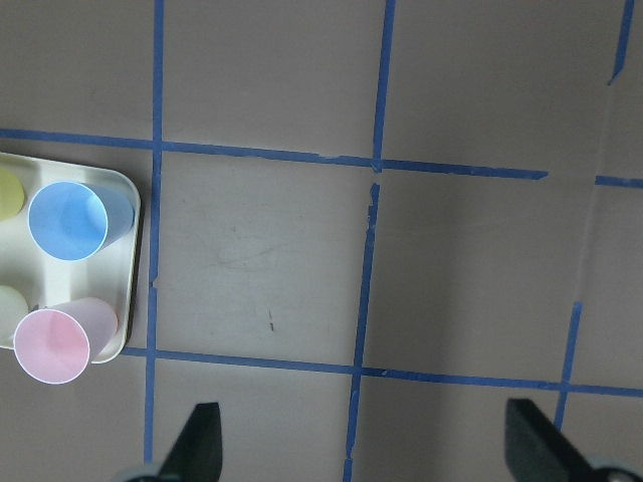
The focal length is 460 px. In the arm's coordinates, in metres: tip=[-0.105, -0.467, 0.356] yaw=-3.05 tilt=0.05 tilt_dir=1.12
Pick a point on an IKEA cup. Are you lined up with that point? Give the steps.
IKEA cup: at (76, 218)
Going straight down, the gripper lands at: (344, 245)
Offset right in the image ≈ -0.286 m
Offset up in the image ≈ 0.034 m
Image right, in the arm's axes = (cos(yaw), sin(yaw)) = (cos(-3.05), sin(-3.05)) = (-0.996, -0.091)
Image up, in the arm's axes = (-sin(yaw), cos(yaw)) = (0.091, -0.996)
Move = offset right × image right + offset up × image up = -0.286 × (-0.996, -0.091) + 0.034 × (0.091, -0.996) = (0.288, -0.008) m
New position = tip + move = (-0.105, -0.467) + (0.288, -0.008) = (0.183, -0.475) m
Length of the move = √(0.288² + (-0.008)²) = 0.288 m
Lined up (within 0.02 m)? 0.288 ≥ 0.02, so no
